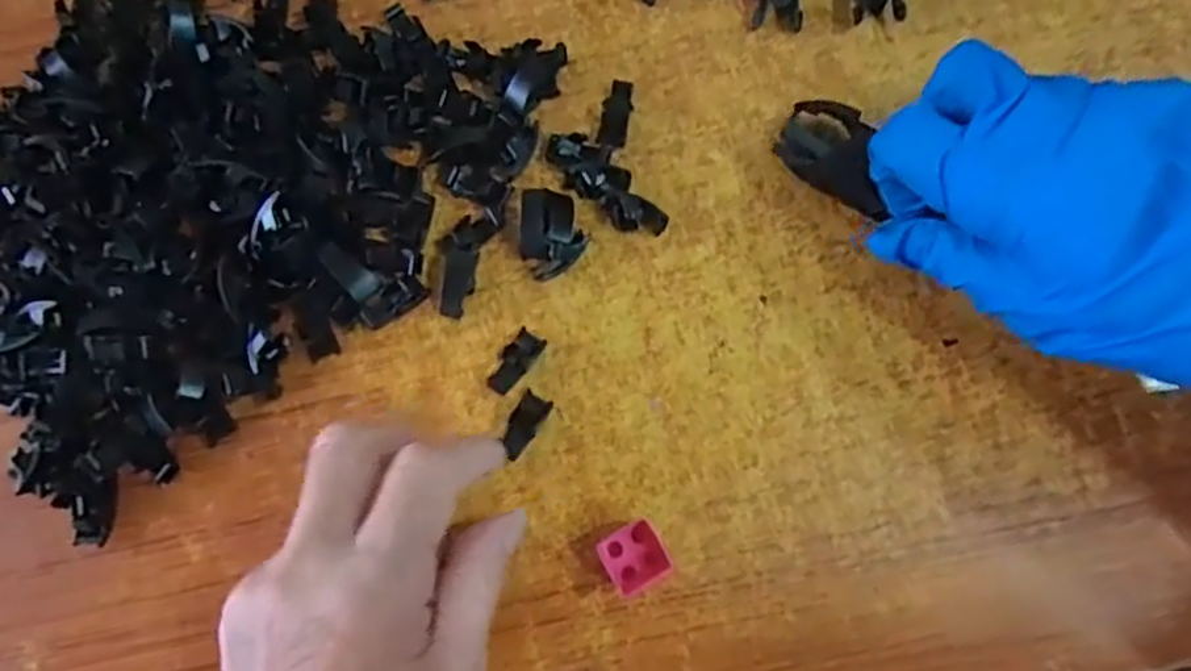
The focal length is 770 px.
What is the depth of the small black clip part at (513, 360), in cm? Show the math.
Endpoints: (535, 334), (492, 390)
Actual span: about 2.7 cm
Apparent span = sqrt((535 - 492)^2 + (390 - 334)^2) = 71 px
Depth = focal length * actual span / apparent span = 770 * 2.7 / 71 = 29.3 cm
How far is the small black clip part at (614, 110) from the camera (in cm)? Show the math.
Endpoints: (625, 80), (609, 148)
Actual span: about 2.8 cm
Apparent span = sqrt((625 - 609)^2 + (148 - 80)^2) = 70 px
Depth = focal length * actual span / apparent span = 770 * 2.8 / 70 = 30.8 cm
